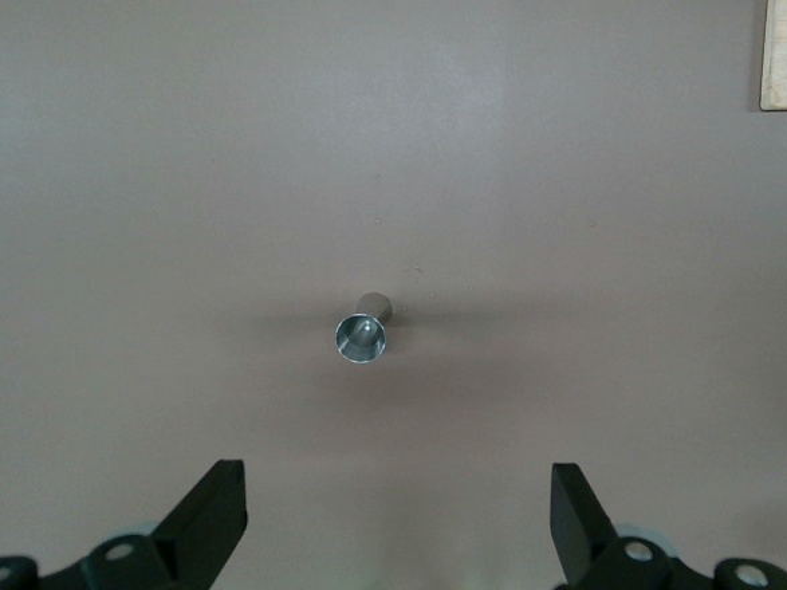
- I want to know how far the upright shiny steel hourglass jigger at <361, 333> is from the camera.
(A) 20.0 in
(B) 12.2 in
(C) 32.9 in
- A
- how much left or right till im lined up with the upright shiny steel hourglass jigger at <361, 333>
(A) right: 2.4 in
(B) left: 2.4 in
- B
